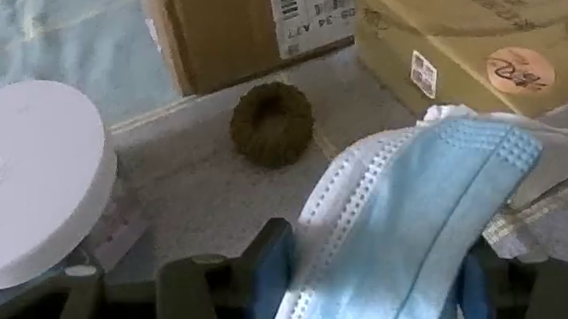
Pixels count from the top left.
- If I tell someone to run a cable straight from the camera to one object, which needs less cable, the dark brown scrunchie or the white lid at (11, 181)? Return JSON.
- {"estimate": "the white lid"}
- If this image were projected onto a thin translucent screen, which side of the white lid would the dark brown scrunchie seem to be on, left or right, to someone standing beside the projector? Return JSON.
- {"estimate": "right"}
- If you cut the photo in half but wanted to keep the white lid, which half would you keep, left or right? Return JSON.
- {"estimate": "left"}
- If the gripper ignored the item closer to the image's bottom edge, which of the white lid or the dark brown scrunchie would it pick? Return JSON.
- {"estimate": "the dark brown scrunchie"}
- If a function returns true when its first argument is farther from the camera, does `check(the white lid, the dark brown scrunchie)` return true? Return JSON.
- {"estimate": "no"}
